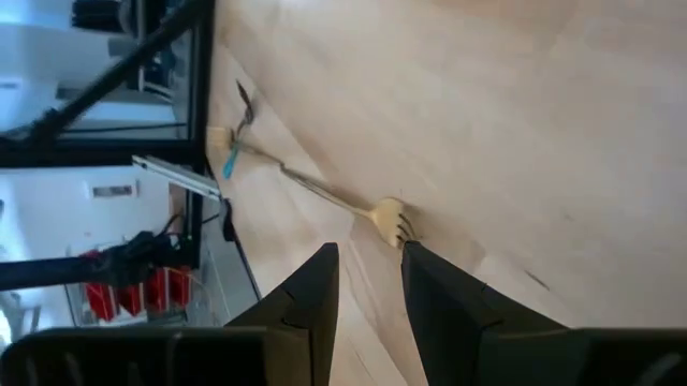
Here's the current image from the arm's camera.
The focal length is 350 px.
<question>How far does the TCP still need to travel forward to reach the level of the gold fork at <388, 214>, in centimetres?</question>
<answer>Depth-wise, along the approach, the gold fork at <388, 214> lies in front of the fingers by 6.9 centimetres.</answer>
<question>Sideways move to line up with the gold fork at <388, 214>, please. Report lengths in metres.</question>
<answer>The left/right displacement of the gold fork at <388, 214> relative to the tool tip is 0.014 metres right.</answer>
